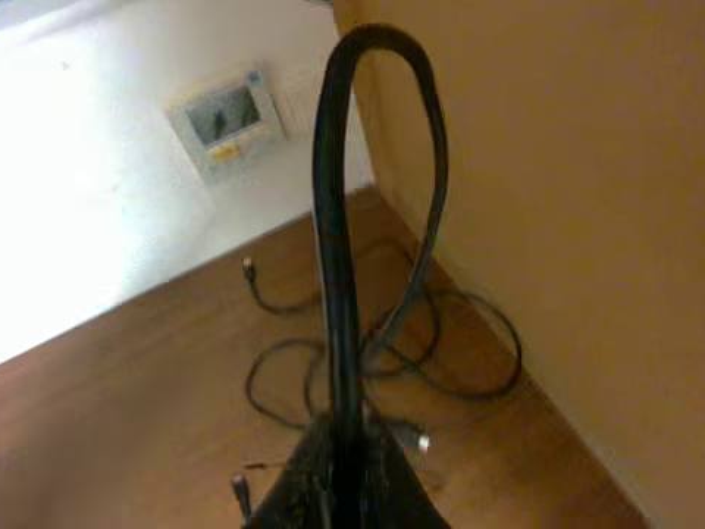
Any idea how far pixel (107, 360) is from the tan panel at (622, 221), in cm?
Roughly 65.5cm in a straight line.

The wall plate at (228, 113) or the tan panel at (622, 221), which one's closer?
The tan panel is the nearer one.

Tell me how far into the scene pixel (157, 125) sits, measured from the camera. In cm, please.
Pixel (157, 125) sits about 57.5cm away.

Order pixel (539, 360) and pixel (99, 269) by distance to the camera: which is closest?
It looks like pixel (539, 360) is nearer.

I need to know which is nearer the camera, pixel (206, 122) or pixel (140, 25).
That would be pixel (140, 25).

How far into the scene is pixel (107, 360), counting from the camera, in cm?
67.0cm from the camera.

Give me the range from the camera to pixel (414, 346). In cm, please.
60.1cm.

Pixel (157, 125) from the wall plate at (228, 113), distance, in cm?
Estimated: 8.5cm.

